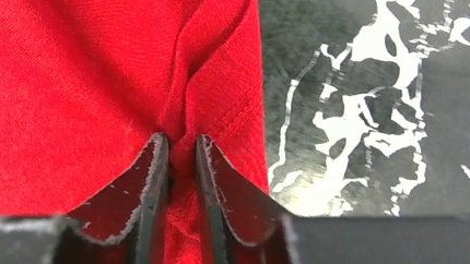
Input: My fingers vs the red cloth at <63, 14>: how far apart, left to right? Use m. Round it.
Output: 0.04 left
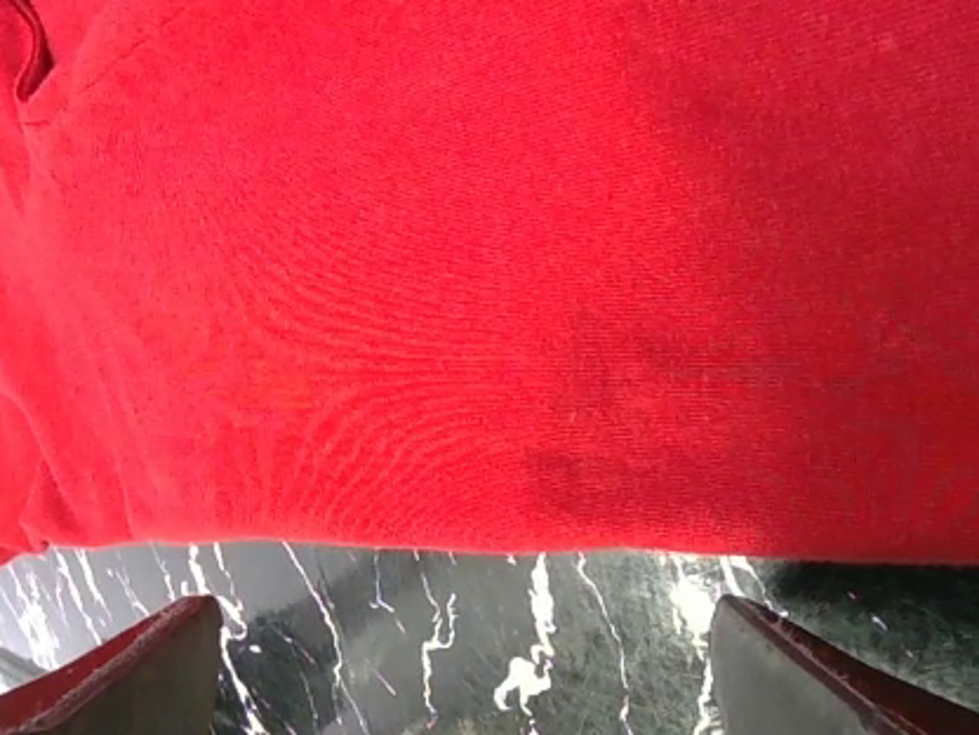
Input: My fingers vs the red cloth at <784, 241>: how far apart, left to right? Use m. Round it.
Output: 0.04 right
